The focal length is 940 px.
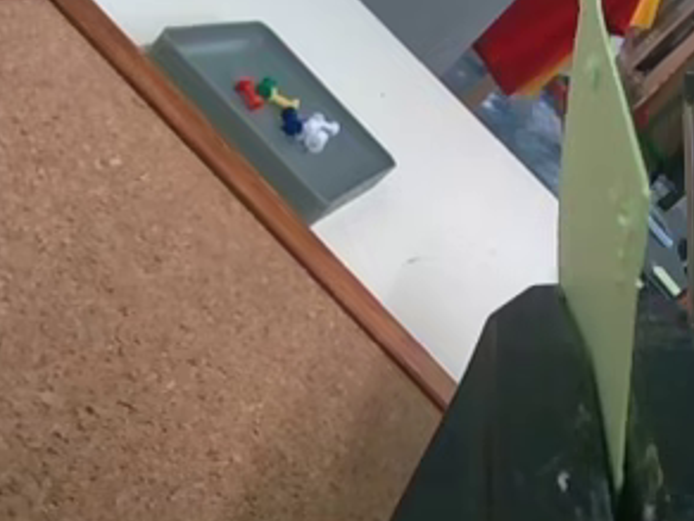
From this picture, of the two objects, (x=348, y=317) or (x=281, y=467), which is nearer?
(x=281, y=467)

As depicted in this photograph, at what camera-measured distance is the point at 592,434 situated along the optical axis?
0.213 feet

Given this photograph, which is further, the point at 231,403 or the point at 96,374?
the point at 231,403

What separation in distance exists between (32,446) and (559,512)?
0.147 metres

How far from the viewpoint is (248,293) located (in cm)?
27.4

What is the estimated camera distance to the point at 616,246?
0.232ft

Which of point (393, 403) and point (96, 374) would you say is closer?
point (96, 374)

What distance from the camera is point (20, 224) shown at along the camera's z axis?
228mm

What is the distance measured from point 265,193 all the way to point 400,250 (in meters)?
0.099

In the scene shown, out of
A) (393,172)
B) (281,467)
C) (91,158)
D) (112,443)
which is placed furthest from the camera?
(393,172)

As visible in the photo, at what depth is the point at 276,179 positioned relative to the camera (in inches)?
13.93

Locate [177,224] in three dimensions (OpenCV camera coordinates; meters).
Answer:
(-0.047, -0.010, 0.273)

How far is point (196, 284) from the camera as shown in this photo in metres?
0.259

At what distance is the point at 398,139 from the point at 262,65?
3.96 inches

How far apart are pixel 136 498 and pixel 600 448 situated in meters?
0.147

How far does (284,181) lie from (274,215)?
4.6 cm

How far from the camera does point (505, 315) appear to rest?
8.2 cm

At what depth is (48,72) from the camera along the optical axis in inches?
11.08

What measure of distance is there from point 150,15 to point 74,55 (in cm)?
9.9

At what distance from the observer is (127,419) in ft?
0.681

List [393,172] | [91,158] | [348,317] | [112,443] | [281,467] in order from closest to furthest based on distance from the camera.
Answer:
[112,443]
[281,467]
[91,158]
[348,317]
[393,172]

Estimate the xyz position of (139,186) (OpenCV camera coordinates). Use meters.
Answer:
(-0.057, -0.021, 0.273)

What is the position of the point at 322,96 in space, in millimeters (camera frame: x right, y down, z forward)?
(-11, -76, 437)
